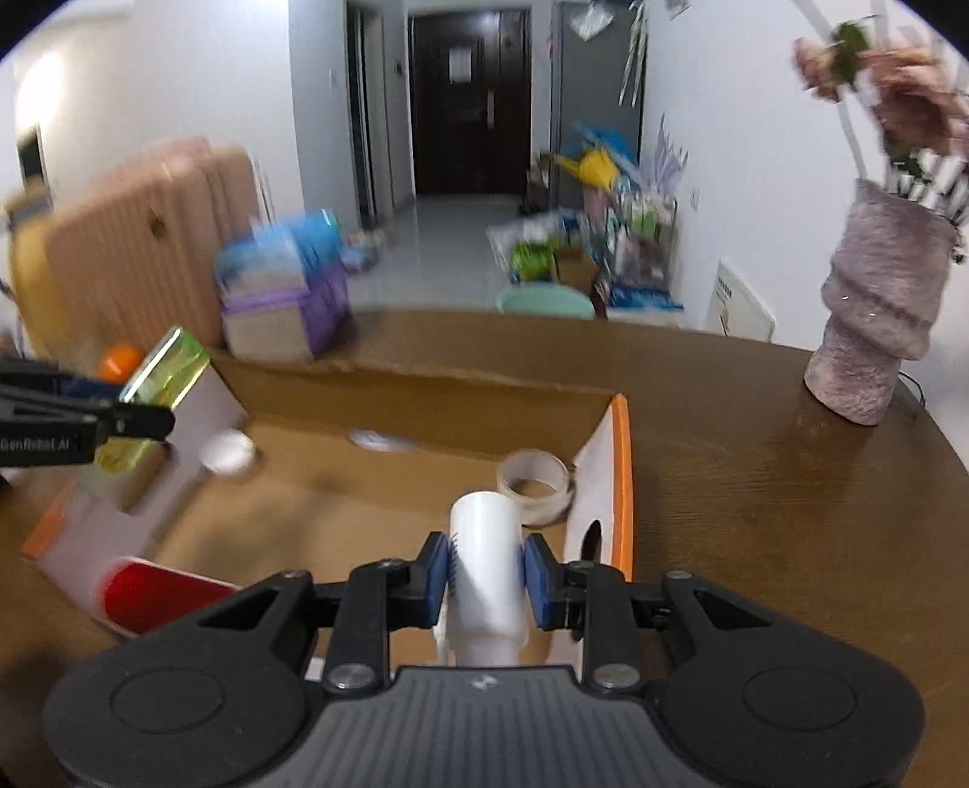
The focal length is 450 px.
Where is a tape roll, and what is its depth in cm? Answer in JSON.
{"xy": [533, 485], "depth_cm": 29.9}
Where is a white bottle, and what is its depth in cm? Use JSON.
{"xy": [487, 564], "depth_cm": 13.3}
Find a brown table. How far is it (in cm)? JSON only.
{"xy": [757, 454], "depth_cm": 33.1}
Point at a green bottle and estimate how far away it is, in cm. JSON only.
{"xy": [157, 394], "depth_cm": 19.6}
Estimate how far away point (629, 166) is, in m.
1.83
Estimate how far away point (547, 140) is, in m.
3.69
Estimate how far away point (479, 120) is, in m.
3.62
